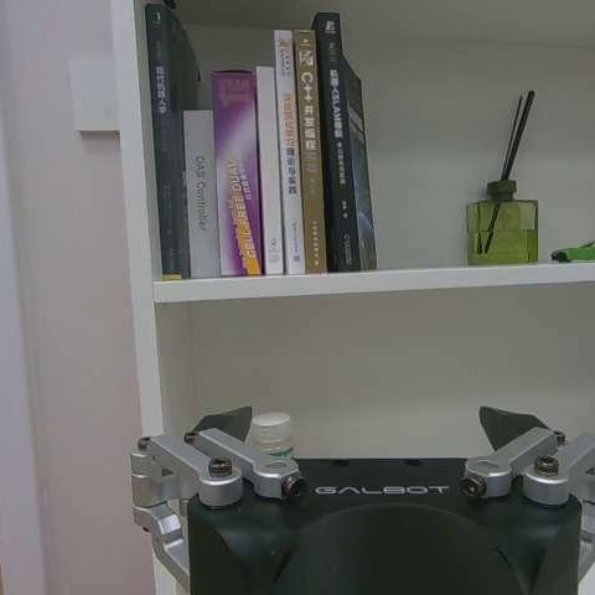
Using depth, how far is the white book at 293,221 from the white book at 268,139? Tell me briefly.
Best guess: 8.5 cm.
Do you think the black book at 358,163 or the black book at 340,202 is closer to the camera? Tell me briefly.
The black book at 340,202, I think.
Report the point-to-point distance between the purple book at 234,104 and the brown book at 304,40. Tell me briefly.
Somewhere around 9.1 cm.
